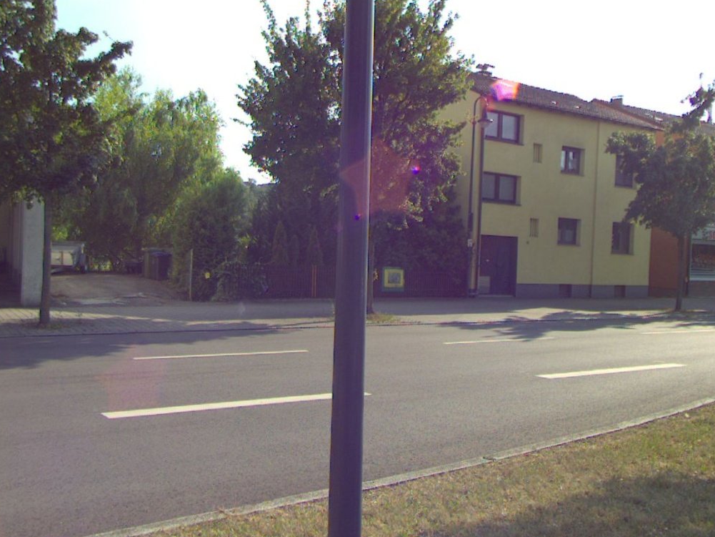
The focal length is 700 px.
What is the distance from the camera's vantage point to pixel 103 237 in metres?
27.6

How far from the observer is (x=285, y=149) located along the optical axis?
16565mm

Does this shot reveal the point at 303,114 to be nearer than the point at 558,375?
No

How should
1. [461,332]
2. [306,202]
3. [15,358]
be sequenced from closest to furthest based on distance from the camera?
[15,358], [461,332], [306,202]

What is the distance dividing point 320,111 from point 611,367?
9.57 meters

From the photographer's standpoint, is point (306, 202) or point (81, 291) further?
point (306, 202)

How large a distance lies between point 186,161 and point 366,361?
20154 millimetres

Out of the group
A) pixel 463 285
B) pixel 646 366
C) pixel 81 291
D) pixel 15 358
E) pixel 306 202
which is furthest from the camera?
pixel 306 202

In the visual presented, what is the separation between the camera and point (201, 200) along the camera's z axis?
75.9 feet

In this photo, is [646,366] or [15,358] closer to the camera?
[15,358]

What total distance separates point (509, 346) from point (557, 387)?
393 centimetres

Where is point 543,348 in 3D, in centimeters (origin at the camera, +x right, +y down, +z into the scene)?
(310, 130, 1227)

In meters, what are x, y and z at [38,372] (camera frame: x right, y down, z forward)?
(-3.87, 1.21, 8.24)

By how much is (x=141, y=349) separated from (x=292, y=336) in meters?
3.12

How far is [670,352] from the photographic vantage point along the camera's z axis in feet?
40.3

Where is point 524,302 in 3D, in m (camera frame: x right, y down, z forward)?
(5.42, 1.04, 23.71)

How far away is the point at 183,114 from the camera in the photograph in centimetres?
2965

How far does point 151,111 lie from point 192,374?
23.7 metres

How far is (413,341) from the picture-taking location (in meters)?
12.8

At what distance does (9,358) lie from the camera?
913 cm

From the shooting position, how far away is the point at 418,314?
18.0 metres

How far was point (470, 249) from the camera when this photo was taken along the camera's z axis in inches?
1020

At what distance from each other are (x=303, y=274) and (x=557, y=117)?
12.6 metres
